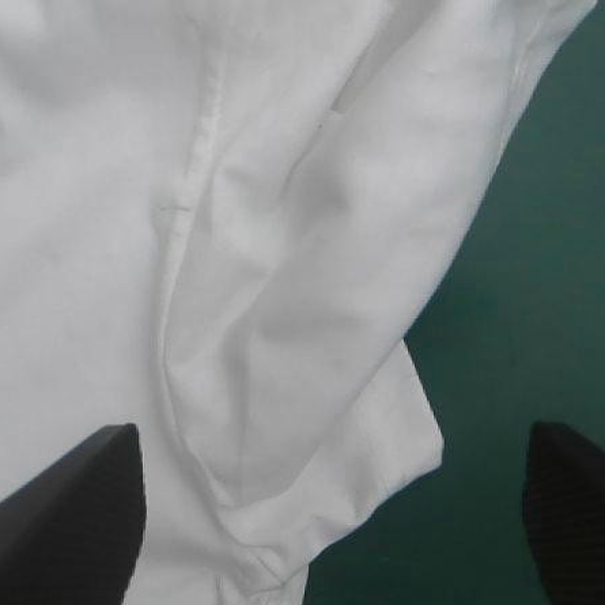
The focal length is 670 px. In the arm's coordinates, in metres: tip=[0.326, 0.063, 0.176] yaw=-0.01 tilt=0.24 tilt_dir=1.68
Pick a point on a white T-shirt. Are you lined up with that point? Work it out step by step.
White T-shirt: pixel (180, 218)
Where the gripper would land: (333, 373)
Gap right in the image ≈ -0.050 m
Gap up in the image ≈ 0.043 m
Image right, in the arm's axes = (cos(yaw), sin(yaw)) = (cos(-0.01), sin(-0.01)) = (1.000, -0.010)
Image up, in the arm's axes = (-sin(yaw), cos(yaw)) = (0.010, 1.000)
Move = gap right × image right + gap up × image up = -0.050 × (1.000, -0.010) + 0.043 × (0.010, 1.000) = (-0.050, 0.043) m
Target = tip + move = (0.326, 0.063) + (-0.050, 0.043) = (0.276, 0.106) m
Length of the move = √((-0.050)² + 0.043²) = 0.066 m
Lined up (within 0.02 m)? 0.066 ≥ 0.02, so no
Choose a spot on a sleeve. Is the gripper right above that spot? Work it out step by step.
Sleeve: pixel (379, 203)
Where the gripper would land: (333, 373)
Gap right in the image ≈ 0.012 m
Gap up in the image ≈ 0.049 m
Image right, in the arm's axes = (cos(yaw), sin(yaw)) = (cos(-0.01), sin(-0.01)) = (1.000, -0.010)
Image up, in the arm's axes = (-sin(yaw), cos(yaw)) = (0.010, 1.000)
Move = gap right × image right + gap up × image up = 0.012 × (1.000, -0.010) + 0.049 × (0.010, 1.000) = (0.012, 0.049) m
Target = tip + move = (0.326, 0.063) + (0.012, 0.049) = (0.338, 0.112) m
Length of the move = √(0.012² + 0.049²) = 0.050 m
Lined up (within 0.02 m)? 0.050 ≥ 0.02, so no
